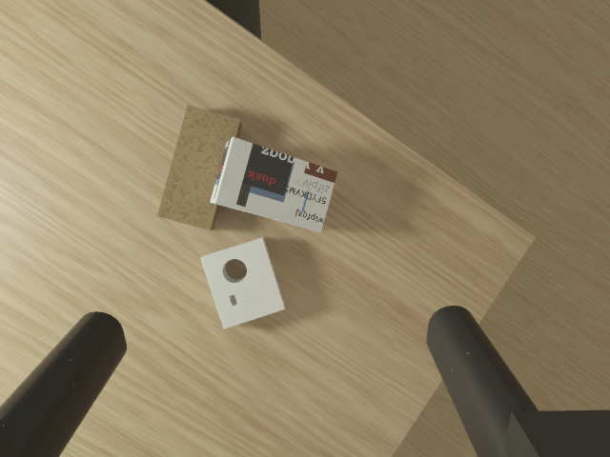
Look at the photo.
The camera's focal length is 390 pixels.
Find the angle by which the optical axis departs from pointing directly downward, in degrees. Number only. 5
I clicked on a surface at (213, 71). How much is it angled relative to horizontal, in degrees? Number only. 0
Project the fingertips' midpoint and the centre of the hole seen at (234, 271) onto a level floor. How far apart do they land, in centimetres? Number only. 3.5
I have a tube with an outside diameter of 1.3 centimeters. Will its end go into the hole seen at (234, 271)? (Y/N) Y
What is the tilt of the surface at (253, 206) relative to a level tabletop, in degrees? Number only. 15
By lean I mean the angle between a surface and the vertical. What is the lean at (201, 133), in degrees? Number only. 90
